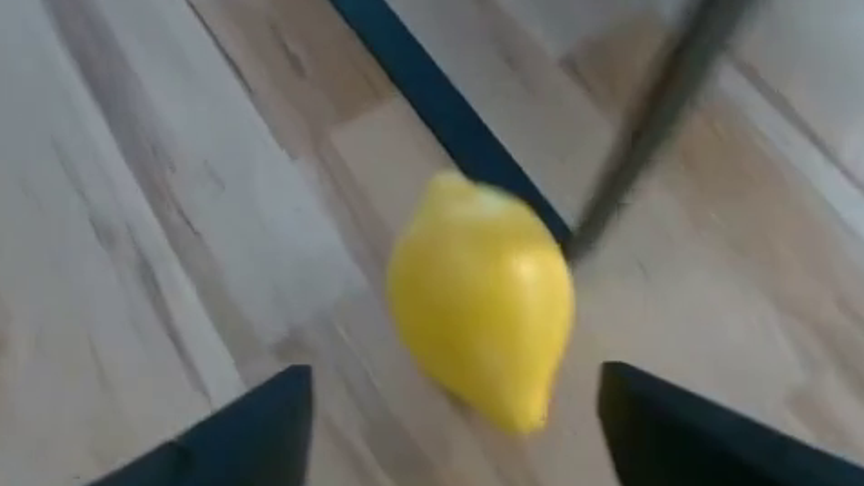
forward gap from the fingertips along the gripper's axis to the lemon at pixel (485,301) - 0.02m
